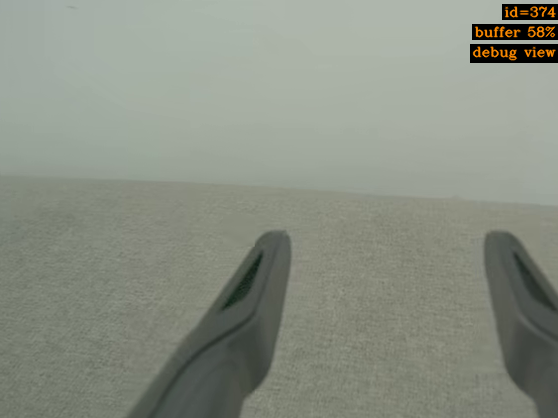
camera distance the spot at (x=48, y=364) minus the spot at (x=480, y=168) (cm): -28.2
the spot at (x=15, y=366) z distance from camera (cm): 31.5
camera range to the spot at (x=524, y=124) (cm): 55.1
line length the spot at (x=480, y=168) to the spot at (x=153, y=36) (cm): 45.4
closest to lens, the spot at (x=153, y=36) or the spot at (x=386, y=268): spot at (x=386, y=268)
